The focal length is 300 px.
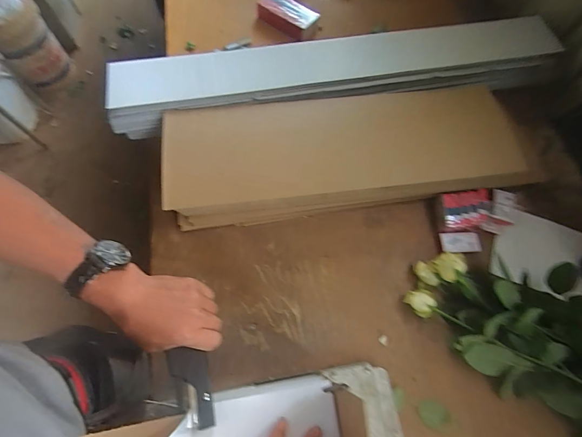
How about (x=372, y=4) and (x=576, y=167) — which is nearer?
(x=576, y=167)

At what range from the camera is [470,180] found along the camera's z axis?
0.571m

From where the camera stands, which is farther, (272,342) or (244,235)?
(244,235)

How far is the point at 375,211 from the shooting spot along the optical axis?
0.612 m

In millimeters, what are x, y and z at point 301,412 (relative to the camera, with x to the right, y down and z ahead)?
(12, 228, 356)

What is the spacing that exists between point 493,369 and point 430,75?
59.4 centimetres

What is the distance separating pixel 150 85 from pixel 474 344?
0.820 meters

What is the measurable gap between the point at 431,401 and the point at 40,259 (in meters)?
0.569

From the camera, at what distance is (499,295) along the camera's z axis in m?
0.489

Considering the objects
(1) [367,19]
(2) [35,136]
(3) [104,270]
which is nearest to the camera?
(3) [104,270]

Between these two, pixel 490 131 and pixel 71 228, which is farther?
pixel 490 131

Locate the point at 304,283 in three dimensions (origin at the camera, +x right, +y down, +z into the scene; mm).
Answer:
(25, 117, 548)

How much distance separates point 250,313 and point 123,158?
1256 millimetres

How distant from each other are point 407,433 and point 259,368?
0.803 feet

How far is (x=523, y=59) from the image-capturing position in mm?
706

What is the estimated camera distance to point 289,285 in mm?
546

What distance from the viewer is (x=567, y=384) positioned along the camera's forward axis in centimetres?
49.4

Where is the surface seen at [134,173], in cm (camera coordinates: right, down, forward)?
(-74.7, -21.6, 144.8)

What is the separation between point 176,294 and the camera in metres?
0.367

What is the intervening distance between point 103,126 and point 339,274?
57.60 inches

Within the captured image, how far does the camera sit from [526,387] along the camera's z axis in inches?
19.52

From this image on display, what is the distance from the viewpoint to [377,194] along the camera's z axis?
571 mm

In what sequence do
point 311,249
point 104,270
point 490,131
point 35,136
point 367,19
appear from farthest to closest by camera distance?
point 35,136, point 367,19, point 490,131, point 311,249, point 104,270
